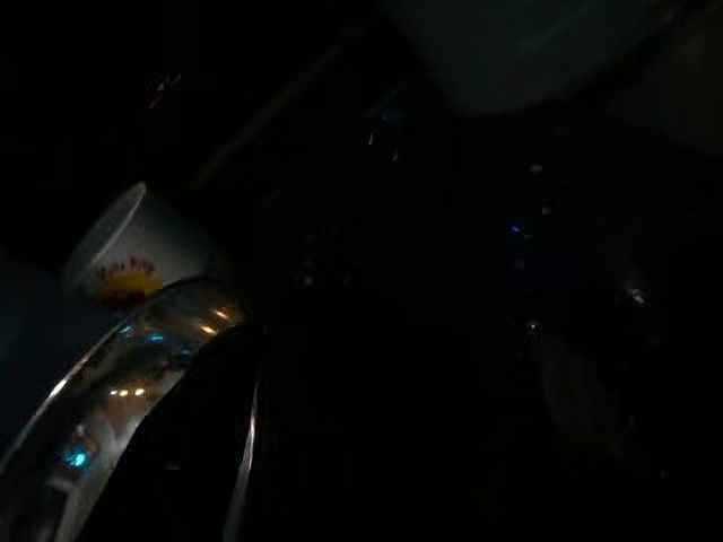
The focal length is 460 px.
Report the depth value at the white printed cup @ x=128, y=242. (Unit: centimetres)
The white printed cup @ x=128, y=242 sits about 29.5 centimetres away.

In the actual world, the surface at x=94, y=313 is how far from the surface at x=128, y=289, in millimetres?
Roughly 26 millimetres in a straight line.

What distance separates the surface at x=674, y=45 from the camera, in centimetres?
That's 23.0 centimetres.

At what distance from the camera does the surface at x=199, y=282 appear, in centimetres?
It's about 15.9 centimetres away.

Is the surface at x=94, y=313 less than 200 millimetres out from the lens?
no

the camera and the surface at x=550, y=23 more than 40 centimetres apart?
no

